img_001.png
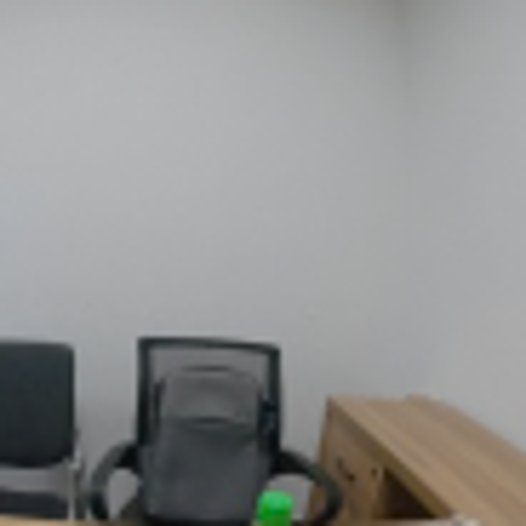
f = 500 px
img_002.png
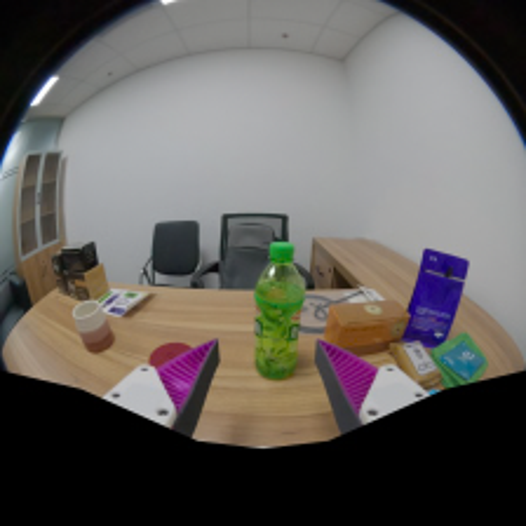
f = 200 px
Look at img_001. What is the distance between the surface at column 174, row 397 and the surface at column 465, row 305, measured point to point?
1.02 m
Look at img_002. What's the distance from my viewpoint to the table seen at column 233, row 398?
0.27 m
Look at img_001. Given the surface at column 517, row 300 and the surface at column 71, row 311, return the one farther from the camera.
the surface at column 71, row 311
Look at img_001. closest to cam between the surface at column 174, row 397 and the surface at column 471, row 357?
the surface at column 174, row 397
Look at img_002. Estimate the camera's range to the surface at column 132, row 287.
0.60 m
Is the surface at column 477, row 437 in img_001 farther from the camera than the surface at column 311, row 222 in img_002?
no
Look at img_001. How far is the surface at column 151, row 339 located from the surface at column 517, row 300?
1.10 m
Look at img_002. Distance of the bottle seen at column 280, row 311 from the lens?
0.24 m
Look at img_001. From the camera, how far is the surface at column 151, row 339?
1.37 m
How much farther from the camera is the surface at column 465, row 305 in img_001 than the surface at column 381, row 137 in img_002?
0.54 m
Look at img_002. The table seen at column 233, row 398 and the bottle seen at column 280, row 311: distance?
0.17 m
